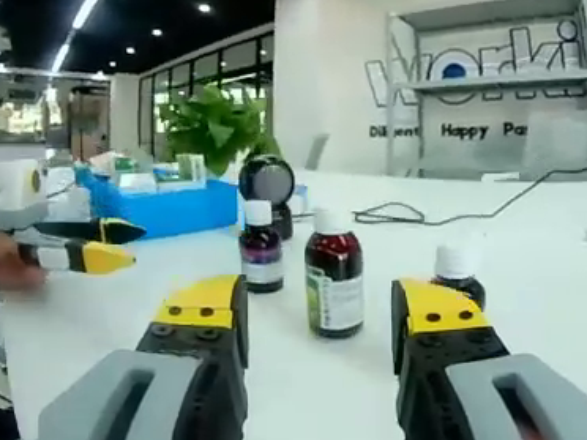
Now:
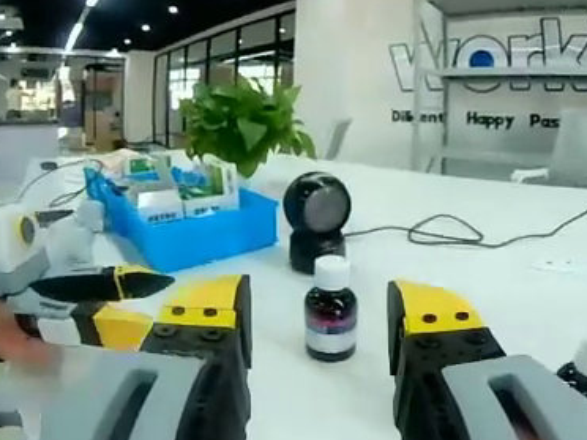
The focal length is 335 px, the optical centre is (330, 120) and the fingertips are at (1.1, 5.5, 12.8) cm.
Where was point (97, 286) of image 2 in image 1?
[85, 229]
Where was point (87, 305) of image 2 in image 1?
[78, 240]
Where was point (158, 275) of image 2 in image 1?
[133, 227]
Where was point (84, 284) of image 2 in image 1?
[75, 228]
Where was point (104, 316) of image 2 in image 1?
[91, 247]
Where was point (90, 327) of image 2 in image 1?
[79, 256]
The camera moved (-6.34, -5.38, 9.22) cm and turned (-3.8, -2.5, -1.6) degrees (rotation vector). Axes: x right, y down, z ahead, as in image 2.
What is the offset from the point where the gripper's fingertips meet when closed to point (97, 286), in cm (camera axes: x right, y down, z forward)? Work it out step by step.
In image 1: (85, 229)
Lens distortion: too large to triangulate
Depth by eye ≈ 21.3 cm
Right of the camera ≈ -20.5 cm
Down from the camera ≈ 14.6 cm
Offset = (right, down, depth) - fingertips = (-20.5, 14.6, 21.3) - (1.1, 5.5, 12.8) = (-21.6, 9.1, 8.5) cm
Between the fingers? no
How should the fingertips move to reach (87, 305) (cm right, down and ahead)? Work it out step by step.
In image 1: (78, 240)
Lens distortion: too large to triangulate
Depth by eye ≈ 16.9 cm
Right of the camera ≈ -18.0 cm
Down from the camera ≈ 13.7 cm
Offset = (right, down, depth) - fingertips = (-18.0, 13.7, 16.9) - (1.1, 5.5, 12.8) = (-19.1, 8.2, 4.1) cm
Between the fingers? no
